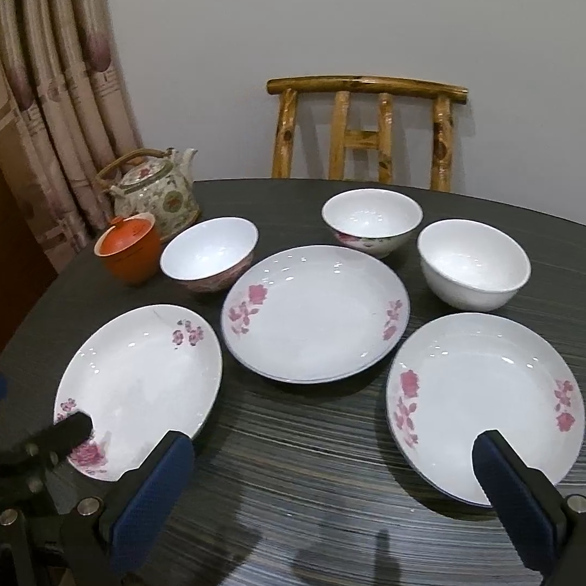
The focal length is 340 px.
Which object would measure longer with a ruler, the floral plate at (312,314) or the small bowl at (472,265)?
The floral plate.

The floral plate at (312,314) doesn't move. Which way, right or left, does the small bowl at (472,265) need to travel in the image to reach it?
Left.

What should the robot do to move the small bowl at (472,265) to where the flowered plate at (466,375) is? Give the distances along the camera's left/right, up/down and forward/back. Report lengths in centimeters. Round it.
3 cm to the left; 11 cm down; 6 cm back.

